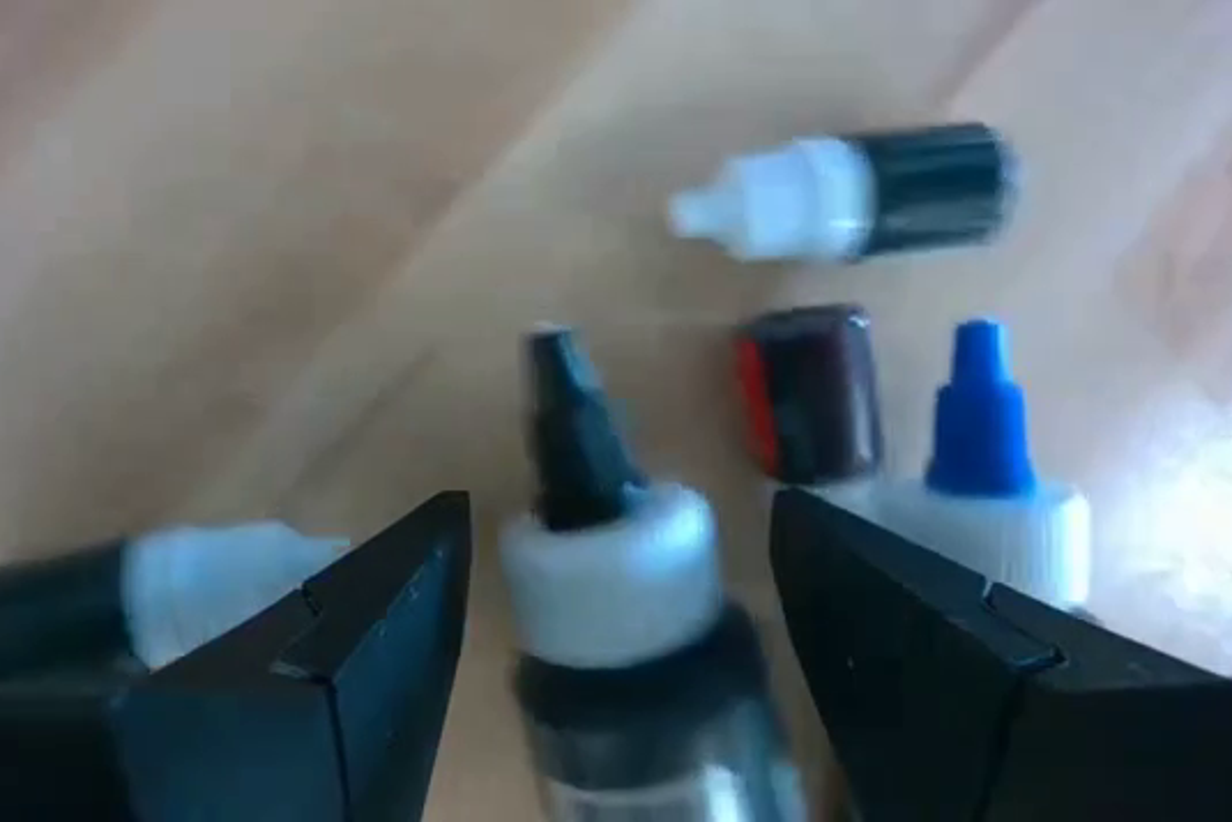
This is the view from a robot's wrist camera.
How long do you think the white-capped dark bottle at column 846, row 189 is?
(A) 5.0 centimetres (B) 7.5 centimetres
A
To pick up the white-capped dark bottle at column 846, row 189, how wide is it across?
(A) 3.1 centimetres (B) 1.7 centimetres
B
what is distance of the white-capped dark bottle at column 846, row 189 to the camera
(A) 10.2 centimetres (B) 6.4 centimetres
A
